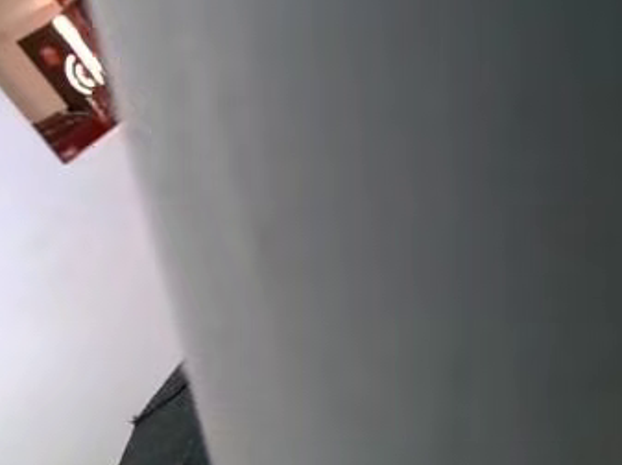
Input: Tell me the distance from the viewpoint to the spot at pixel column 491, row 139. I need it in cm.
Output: Approx. 4.6 cm.
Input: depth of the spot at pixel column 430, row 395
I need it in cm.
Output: Approx. 5.5 cm.
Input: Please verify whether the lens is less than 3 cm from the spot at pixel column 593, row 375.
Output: Nope.
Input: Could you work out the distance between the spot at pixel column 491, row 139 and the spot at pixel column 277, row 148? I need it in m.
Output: Approx. 0.015 m.
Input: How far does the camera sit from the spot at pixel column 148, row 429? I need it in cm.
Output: Approx. 7.9 cm.
